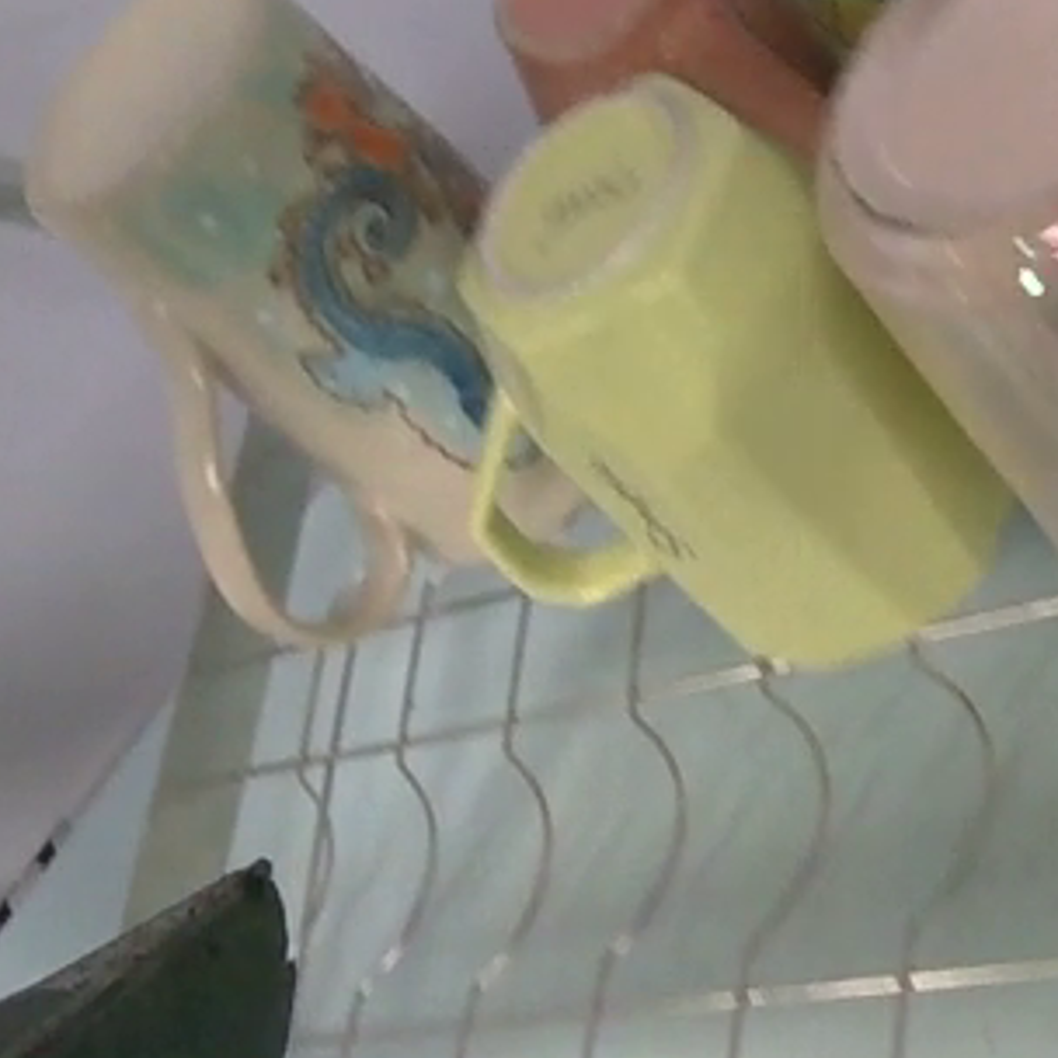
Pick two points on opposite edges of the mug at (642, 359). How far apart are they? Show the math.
True span ~ 12.2 cm
Opposite edges: (517, 165), (838, 662)
Apparent span = sqrt((838 - 517)**2 + (662 - 165)**2) = 592 px
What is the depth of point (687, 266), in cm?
25.8
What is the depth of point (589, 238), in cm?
26.9
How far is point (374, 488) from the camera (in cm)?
39.3
